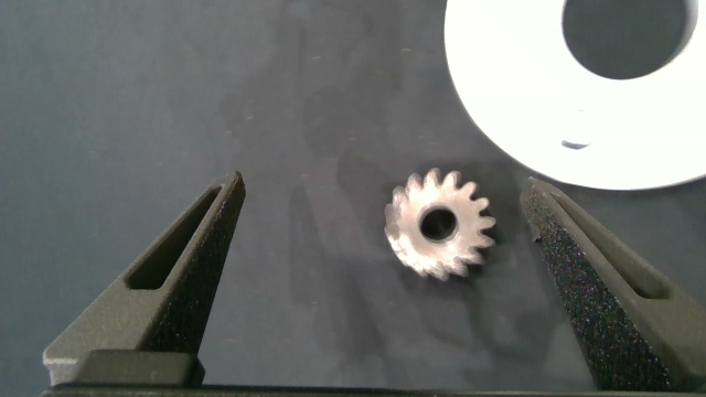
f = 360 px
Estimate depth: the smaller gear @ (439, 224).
6.4 inches.
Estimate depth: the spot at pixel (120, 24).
7.8 inches.
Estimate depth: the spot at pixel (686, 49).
5.6 inches.
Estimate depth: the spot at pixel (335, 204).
6.9 inches.
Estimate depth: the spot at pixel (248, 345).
7.4 inches.
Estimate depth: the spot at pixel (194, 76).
7.4 inches.
